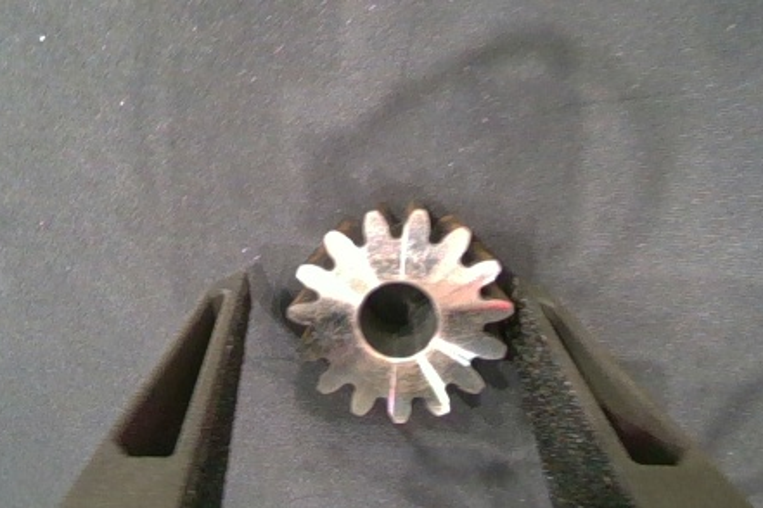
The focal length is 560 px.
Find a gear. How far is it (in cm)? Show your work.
Position in the image: (393, 311)
Endpoints: (364, 218), (443, 413)
Size in pixels = sqrt((443 - 364)^2 + (413 - 218)^2) = 210 px
Real size: about 4.4 cm
Depth = focal length * real size / size in pixels = 560 * 4.4 / 210 = 11.7 cm
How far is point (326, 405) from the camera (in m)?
0.139
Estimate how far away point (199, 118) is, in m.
0.124
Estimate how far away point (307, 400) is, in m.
0.140
